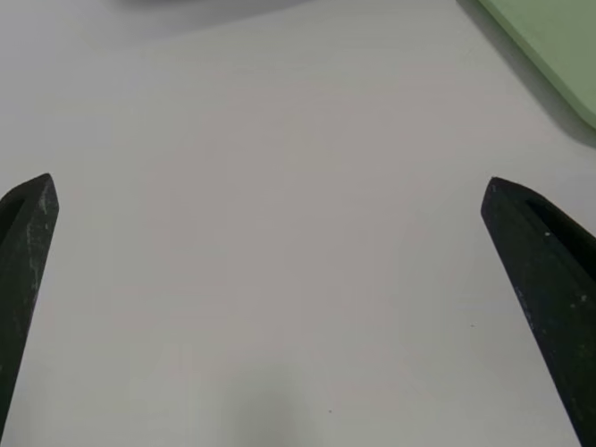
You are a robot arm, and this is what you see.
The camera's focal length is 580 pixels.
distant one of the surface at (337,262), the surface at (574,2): the surface at (574,2)
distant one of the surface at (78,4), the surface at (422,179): the surface at (78,4)
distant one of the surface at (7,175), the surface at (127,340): the surface at (7,175)
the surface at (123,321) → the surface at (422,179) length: 17.0 centimeters
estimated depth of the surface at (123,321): 27.5 centimeters
